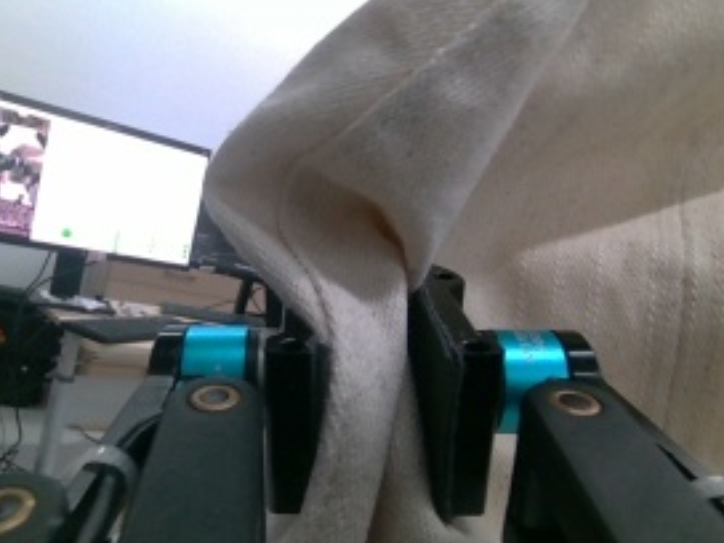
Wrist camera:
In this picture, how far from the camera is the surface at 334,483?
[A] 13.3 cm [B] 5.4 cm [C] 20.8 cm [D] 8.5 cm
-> D
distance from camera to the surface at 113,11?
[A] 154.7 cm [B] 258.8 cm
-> B
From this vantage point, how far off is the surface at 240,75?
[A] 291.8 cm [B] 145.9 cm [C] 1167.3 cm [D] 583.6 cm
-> A
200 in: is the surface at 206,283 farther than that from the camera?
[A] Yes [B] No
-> B
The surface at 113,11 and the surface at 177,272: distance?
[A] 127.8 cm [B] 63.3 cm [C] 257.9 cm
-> A
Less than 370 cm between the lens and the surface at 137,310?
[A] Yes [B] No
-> A
